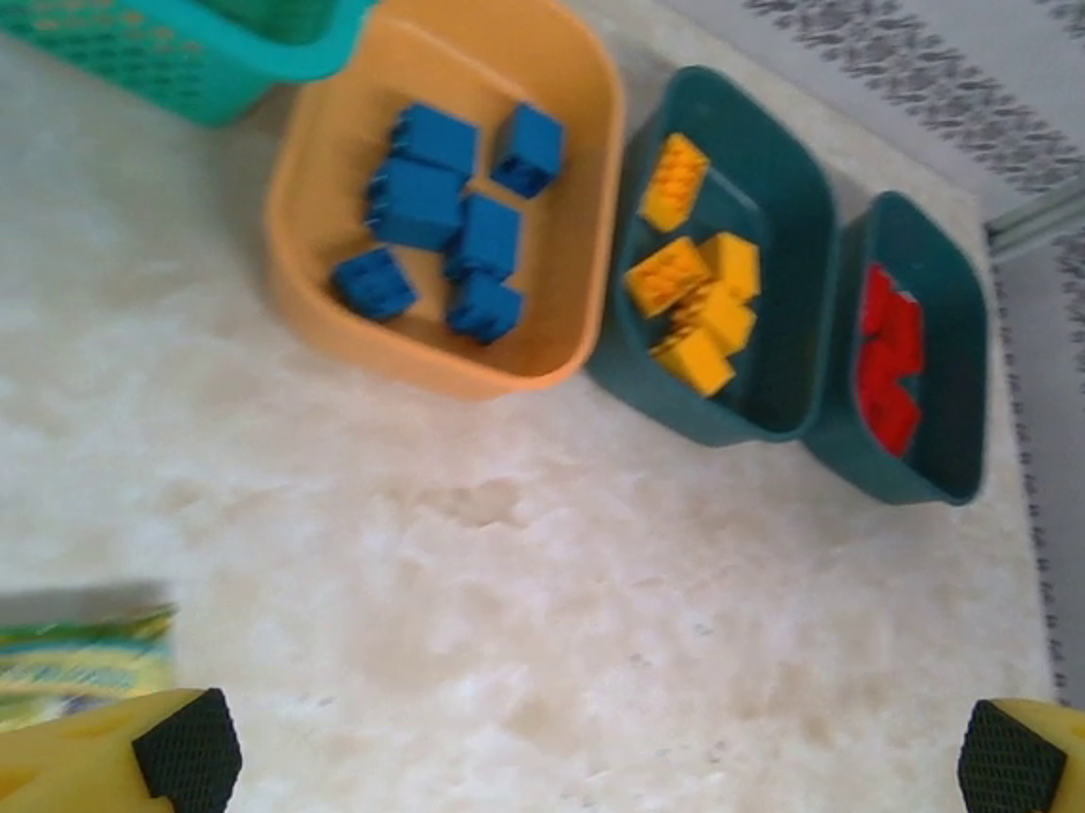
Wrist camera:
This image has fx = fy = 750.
**Question:** Asked which side of the yellow brick at [683, 169] the blue brick at [430, 137] is on, which answer would be the truth, left or right?
**Answer:** left

**Question:** Imagine looking back at the camera from the far side of the scene. Would the yellow brick at [683, 169] be on your right or left compared to the blue brick at [430, 137]?
**Answer:** left

